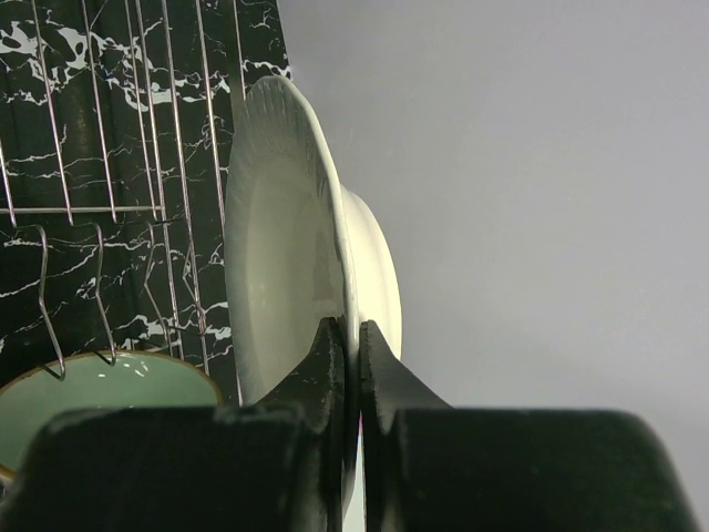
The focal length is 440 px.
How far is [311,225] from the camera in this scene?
0.192 metres

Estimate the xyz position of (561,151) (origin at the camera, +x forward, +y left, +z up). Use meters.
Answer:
(0.385, -0.181, 0.107)

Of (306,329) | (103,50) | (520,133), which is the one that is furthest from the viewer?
(520,133)

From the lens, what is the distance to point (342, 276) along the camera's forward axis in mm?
116

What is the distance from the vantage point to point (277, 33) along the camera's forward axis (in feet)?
1.594

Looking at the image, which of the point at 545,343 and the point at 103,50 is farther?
the point at 545,343

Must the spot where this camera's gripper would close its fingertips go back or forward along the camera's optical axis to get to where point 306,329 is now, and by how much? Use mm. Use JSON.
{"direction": "forward", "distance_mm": 54}

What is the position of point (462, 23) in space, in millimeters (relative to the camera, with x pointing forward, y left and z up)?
(396, -95, 227)

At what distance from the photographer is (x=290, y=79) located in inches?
20.00

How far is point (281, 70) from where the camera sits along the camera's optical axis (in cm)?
49.3

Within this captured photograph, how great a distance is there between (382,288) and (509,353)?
0.364 meters

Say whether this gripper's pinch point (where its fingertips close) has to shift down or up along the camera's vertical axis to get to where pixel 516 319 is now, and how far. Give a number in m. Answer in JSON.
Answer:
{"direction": "down", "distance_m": 0.032}

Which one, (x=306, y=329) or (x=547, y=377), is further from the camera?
(x=547, y=377)

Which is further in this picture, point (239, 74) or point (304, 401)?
point (239, 74)

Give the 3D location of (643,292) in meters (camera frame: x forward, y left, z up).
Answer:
(0.385, -0.254, -0.019)

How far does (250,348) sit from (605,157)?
33.3cm

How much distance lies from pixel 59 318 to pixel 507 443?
1.142 ft

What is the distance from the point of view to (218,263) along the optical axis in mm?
416

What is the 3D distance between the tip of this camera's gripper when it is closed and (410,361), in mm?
417

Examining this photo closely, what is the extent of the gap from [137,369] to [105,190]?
140 millimetres

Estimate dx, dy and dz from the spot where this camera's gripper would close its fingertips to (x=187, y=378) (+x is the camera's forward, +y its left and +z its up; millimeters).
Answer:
(138, 112, -52)

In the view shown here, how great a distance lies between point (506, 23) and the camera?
377 mm

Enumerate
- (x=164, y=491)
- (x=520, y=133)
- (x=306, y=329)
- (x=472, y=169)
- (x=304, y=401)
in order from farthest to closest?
(x=472, y=169) → (x=520, y=133) → (x=306, y=329) → (x=304, y=401) → (x=164, y=491)

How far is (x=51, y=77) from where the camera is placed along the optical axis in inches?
11.66

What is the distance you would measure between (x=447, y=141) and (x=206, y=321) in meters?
0.294

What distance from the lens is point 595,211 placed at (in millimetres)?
385

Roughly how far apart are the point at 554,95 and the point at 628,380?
0.276m
